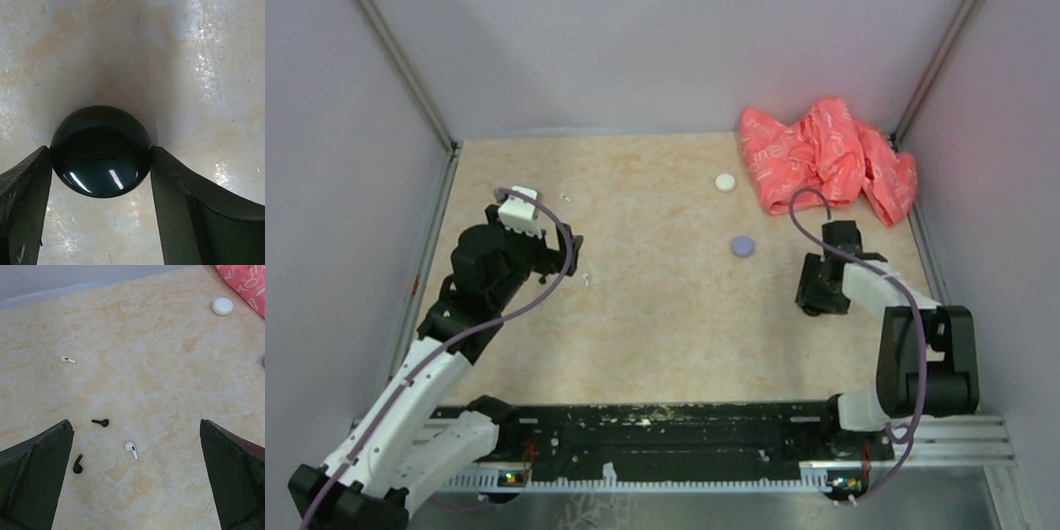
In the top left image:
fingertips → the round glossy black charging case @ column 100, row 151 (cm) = 1.5
